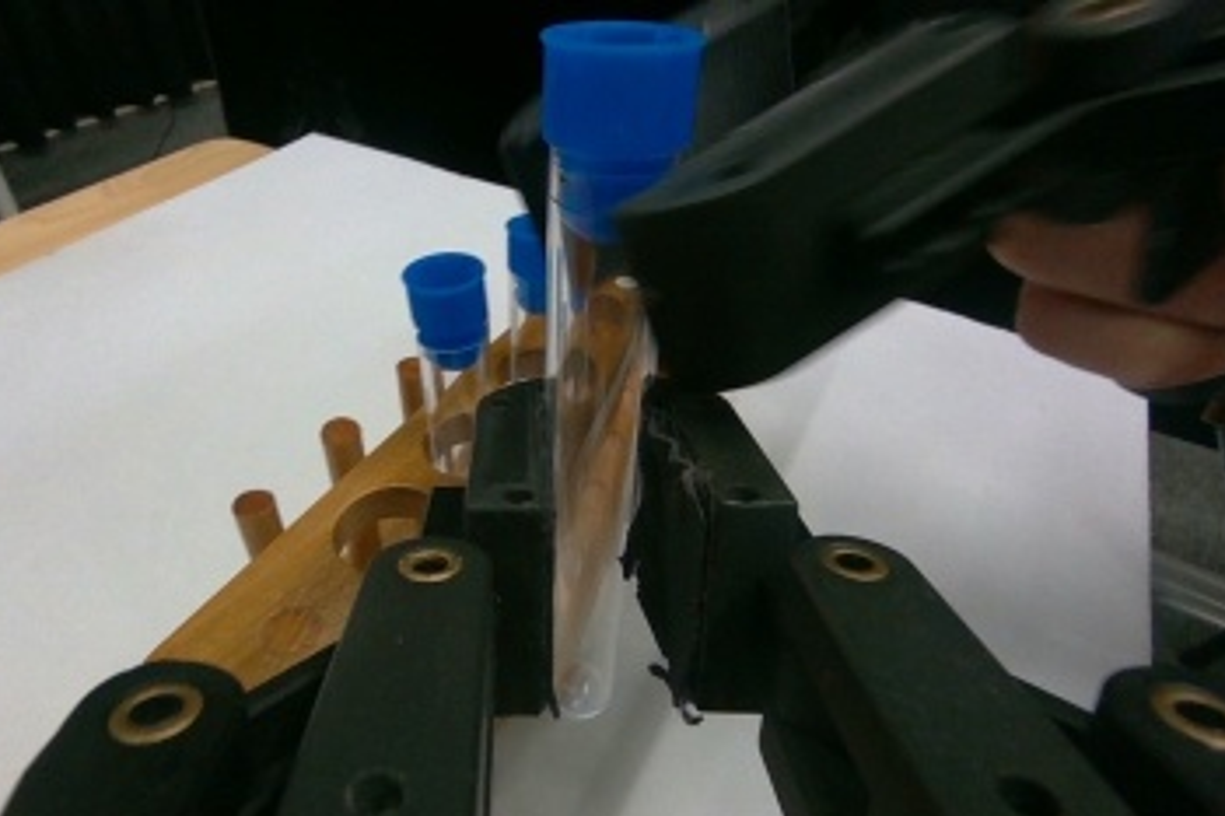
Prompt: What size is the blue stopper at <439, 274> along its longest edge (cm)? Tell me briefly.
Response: Physically, the blue stopper at <439, 274> is about 2.3cm in length.

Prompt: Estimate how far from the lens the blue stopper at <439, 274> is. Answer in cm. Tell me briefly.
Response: The blue stopper at <439, 274> lies at roughly 14.9cm from the camera.

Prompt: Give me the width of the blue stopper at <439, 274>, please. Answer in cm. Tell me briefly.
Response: Edge to edge, the blue stopper at <439, 274> spans 1.4cm.

